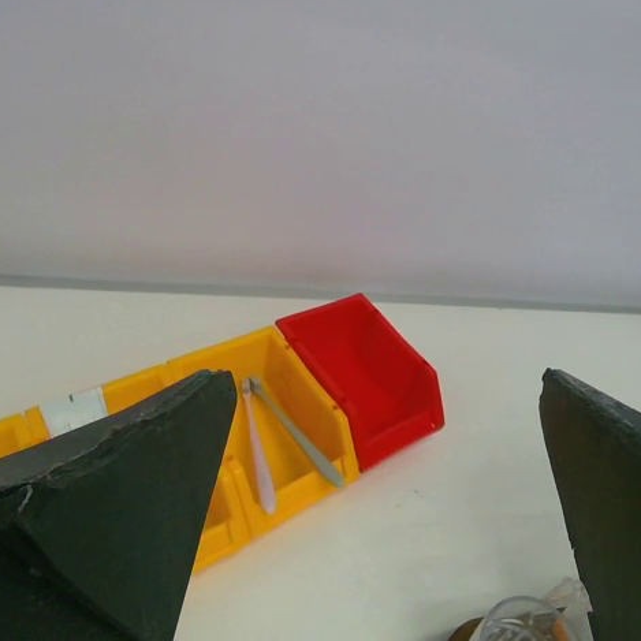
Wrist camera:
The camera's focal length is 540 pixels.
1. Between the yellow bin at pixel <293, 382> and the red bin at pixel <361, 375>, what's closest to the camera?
yellow bin
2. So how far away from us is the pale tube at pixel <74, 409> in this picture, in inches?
18.0
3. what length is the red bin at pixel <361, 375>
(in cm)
18.2
